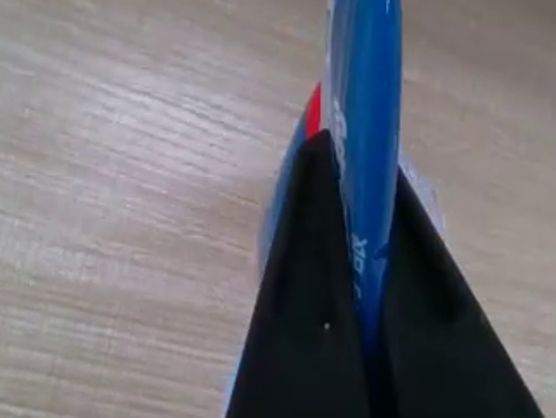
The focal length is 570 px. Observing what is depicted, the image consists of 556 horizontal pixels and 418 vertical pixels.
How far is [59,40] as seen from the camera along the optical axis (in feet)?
0.812

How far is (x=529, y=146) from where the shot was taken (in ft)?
1.060

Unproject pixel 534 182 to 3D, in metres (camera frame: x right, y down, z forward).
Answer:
(0.147, -0.015, 0.322)

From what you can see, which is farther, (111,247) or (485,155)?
(485,155)

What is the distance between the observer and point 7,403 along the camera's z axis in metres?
0.232

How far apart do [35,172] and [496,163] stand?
237 millimetres

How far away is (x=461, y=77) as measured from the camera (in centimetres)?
31.3

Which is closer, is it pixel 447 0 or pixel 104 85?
pixel 104 85

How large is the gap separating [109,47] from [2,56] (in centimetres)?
4.4

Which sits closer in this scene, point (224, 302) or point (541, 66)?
point (224, 302)

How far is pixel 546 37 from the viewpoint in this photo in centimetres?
33.3

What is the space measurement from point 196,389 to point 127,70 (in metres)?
0.146

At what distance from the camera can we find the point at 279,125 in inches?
10.88

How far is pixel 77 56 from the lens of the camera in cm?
24.9

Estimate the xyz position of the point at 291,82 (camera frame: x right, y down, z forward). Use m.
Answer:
(0.007, -0.063, 0.280)

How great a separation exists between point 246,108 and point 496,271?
16.3cm

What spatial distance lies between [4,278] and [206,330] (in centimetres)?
8.7

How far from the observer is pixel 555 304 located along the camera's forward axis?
32.0cm

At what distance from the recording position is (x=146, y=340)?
25.1cm

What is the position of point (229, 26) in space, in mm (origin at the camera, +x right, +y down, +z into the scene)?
(-24, -88, 272)

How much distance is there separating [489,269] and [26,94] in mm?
246
